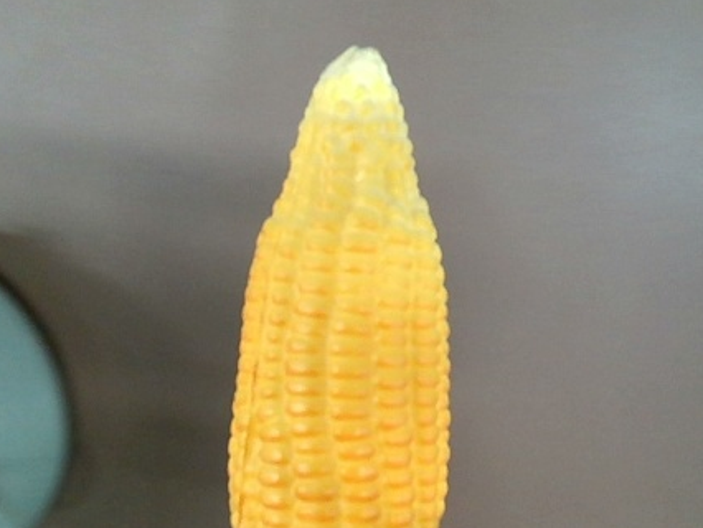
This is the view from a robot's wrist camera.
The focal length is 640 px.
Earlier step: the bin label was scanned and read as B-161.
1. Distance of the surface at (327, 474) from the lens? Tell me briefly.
The surface at (327, 474) sits about 112 mm away.
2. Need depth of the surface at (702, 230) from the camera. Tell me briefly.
The depth is 348 mm.
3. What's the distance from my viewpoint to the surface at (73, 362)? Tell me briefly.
It's 437 mm away.
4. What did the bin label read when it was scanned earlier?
The bin label read B-161.
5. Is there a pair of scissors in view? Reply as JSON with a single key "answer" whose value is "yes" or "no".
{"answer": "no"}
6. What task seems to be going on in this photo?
The camera seems to be lined up over an ear of corn, probably to pick it up.
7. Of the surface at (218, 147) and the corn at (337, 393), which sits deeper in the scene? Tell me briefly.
The surface at (218, 147) is the more distant one.
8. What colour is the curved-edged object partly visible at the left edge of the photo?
Pale blue-green
